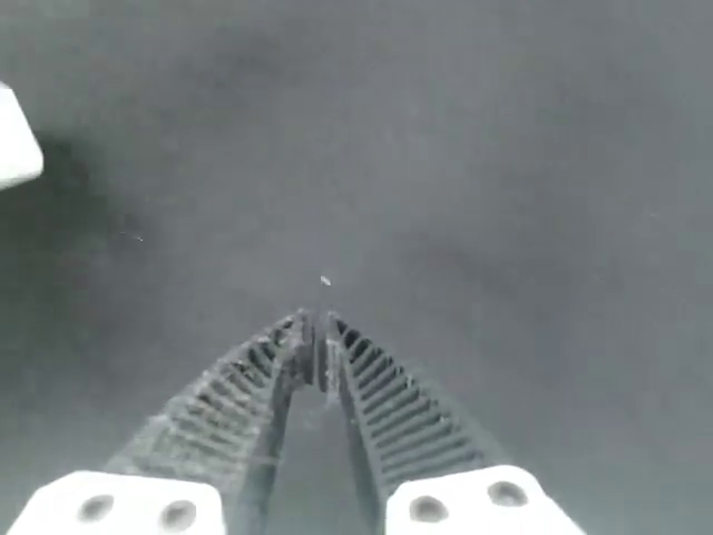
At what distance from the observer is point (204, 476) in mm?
80

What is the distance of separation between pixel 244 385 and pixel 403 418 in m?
0.033

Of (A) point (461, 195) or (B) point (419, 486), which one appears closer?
(B) point (419, 486)

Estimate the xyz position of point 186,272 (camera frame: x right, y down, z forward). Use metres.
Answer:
(-0.069, 0.002, 0.191)

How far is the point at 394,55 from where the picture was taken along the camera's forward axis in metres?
0.203

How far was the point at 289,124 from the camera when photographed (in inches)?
7.72

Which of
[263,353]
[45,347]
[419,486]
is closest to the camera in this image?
[419,486]

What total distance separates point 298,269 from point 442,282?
5.9 cm

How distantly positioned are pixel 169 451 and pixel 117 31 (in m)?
0.167

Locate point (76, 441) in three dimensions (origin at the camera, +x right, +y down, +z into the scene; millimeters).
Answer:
(-108, 64, 186)

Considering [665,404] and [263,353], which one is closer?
[263,353]

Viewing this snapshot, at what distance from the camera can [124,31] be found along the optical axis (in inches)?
7.34

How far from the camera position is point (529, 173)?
21.0 centimetres

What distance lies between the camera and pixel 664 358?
0.722 feet

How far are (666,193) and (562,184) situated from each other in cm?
4.9

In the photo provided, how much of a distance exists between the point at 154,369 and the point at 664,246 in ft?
0.710

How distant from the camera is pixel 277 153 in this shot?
195 mm

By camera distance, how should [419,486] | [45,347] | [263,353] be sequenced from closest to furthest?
[419,486], [263,353], [45,347]

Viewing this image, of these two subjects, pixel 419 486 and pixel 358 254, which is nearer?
pixel 419 486

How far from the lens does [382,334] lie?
20.2 centimetres

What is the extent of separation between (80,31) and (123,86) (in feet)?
0.081

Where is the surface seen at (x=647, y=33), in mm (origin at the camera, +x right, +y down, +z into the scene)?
(121, -101, 217)

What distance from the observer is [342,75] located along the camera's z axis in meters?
0.199
